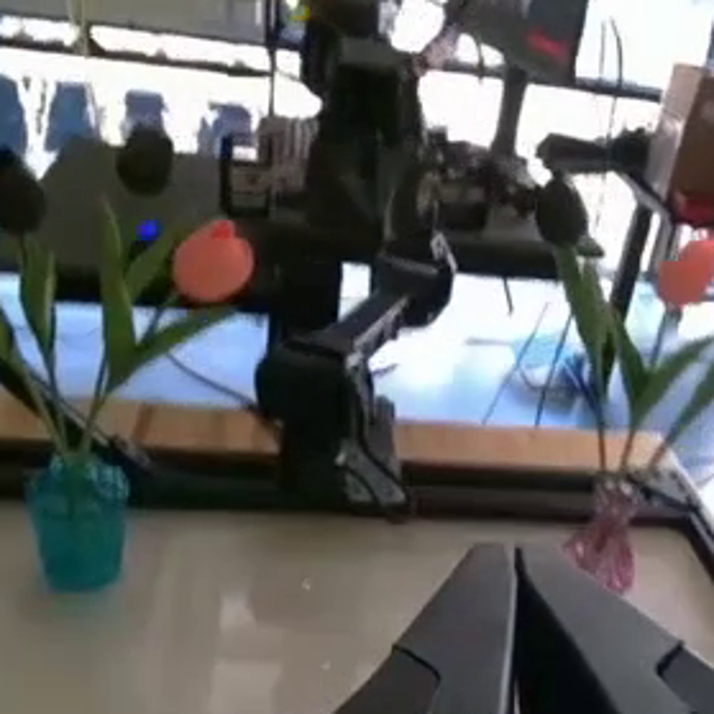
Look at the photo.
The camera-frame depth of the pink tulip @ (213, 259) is forty-five centimetres.
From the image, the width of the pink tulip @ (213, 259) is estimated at five centimetres.
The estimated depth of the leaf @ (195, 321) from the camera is forty-nine centimetres.
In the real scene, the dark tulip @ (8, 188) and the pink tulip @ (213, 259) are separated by eleven centimetres, point to point.
